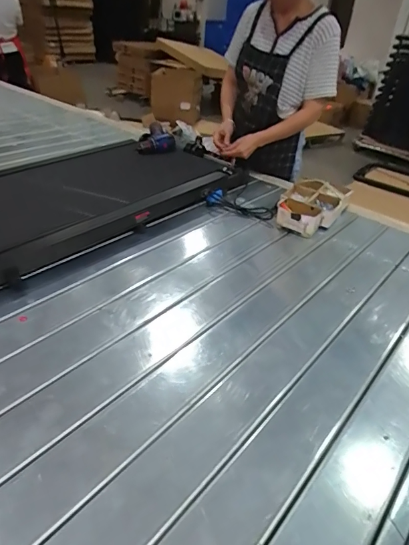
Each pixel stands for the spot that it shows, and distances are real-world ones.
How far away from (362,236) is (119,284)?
773 millimetres

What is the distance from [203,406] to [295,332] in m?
0.265

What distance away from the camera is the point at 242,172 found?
149.0 centimetres

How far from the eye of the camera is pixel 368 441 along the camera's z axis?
0.605 m

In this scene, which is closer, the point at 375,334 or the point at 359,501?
the point at 359,501

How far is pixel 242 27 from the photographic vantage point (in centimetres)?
145.0

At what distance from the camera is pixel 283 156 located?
61.50 inches

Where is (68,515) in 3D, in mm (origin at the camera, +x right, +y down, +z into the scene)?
(-171, 306, 485)

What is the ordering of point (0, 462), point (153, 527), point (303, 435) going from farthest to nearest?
1. point (303, 435)
2. point (0, 462)
3. point (153, 527)

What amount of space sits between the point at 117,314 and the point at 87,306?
0.070m

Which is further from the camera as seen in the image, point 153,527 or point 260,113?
point 260,113

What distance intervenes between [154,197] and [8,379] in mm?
701

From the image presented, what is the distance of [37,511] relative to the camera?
485 mm

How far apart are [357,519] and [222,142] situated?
1305 mm

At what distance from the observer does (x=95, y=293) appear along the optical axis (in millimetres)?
861

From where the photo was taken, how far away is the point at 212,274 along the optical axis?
96.5 centimetres

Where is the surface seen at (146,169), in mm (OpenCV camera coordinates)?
(-221, -387, 1457)

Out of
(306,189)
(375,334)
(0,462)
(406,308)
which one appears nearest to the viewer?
(0,462)

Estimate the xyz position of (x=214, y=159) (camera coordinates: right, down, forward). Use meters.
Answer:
(0.038, -0.440, 1.508)

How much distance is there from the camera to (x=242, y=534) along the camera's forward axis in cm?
48.5

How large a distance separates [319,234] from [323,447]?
29.36 inches

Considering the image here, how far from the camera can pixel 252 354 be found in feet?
2.422

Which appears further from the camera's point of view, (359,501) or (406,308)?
(406,308)
